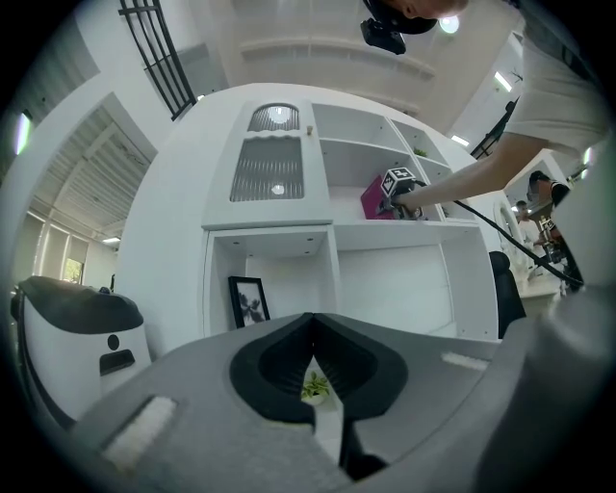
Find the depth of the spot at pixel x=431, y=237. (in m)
0.484
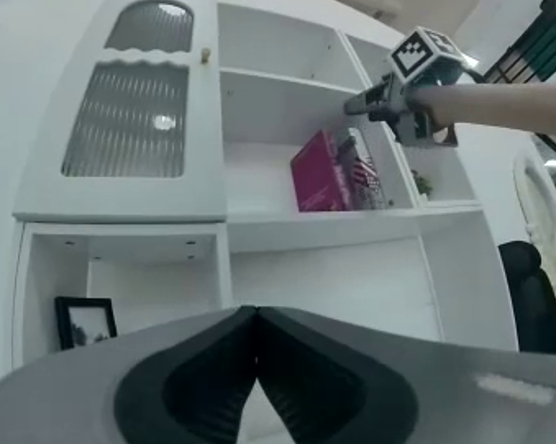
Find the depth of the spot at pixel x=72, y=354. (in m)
0.061
